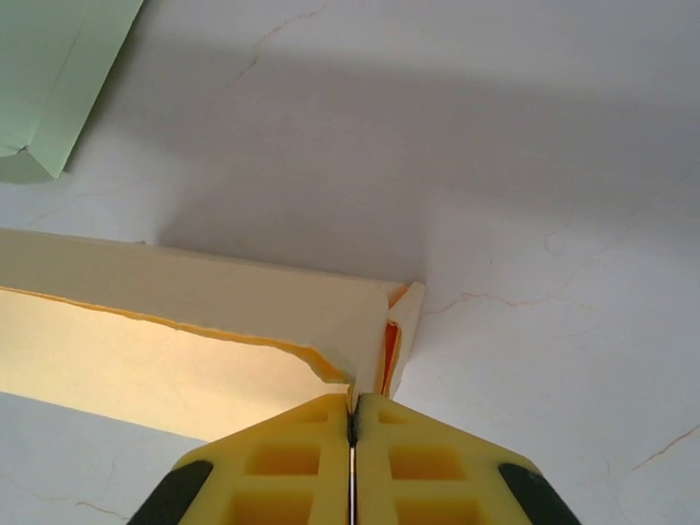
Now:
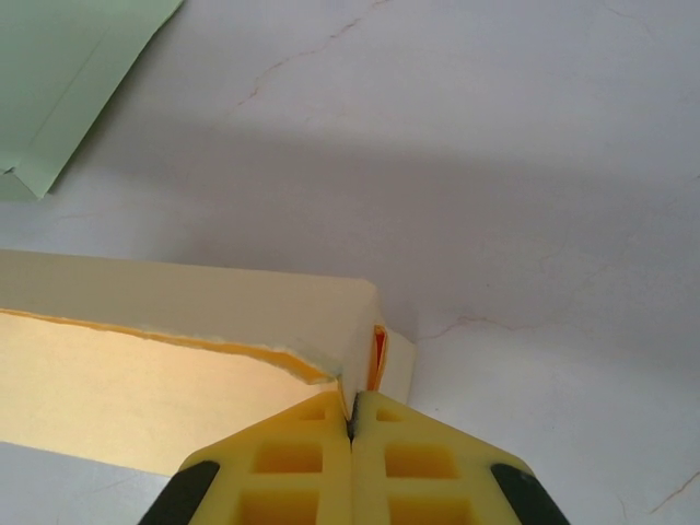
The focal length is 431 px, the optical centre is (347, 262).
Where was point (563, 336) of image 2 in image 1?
[563, 311]
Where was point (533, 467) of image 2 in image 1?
[527, 430]
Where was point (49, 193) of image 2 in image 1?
[65, 171]
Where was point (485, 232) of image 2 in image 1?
[489, 209]
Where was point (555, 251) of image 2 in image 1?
[559, 228]
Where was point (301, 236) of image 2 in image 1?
[308, 214]
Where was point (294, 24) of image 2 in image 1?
out of view
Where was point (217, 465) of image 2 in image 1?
on the gripper
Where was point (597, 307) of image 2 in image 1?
[598, 284]
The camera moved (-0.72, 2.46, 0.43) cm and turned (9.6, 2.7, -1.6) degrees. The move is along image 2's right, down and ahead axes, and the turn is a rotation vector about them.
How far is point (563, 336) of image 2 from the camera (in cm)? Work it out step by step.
Same point in image 1: (563, 311)
Lens distortion: small
Without the rotation = (563, 311) rotated by (-9.6, -2.7, 1.6) degrees = (543, 390)
Disparity in y = 390 - 336 = 54 px
Pixels from centre = 390 - 262 = 128 px
Depth = (focal length * move down - pixels from centre * move ahead) / disparity = (431 * 2.46 - 128 * 0.43) / 54 = (1060.26 - 55.04) / 54 = 1005.22 / 54 = 18.6 cm
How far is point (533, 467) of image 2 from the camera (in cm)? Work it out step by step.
Same point in image 1: (527, 430)
Lens distortion: small
Without the rotation = (527, 430) rotated by (-9.6, -2.7, 1.6) degrees = (512, 521)
Disparity in y = 521 - 467 = 54 px
Pixels from centre = 521 - 262 = 259 px
Depth = (focal length * move down - pixels from centre * move ahead) / disparity = (431 * 2.46 - 259 * 0.43) / 54 = (1060.26 - 111.37) / 54 = 948.89 / 54 = 17.6 cm
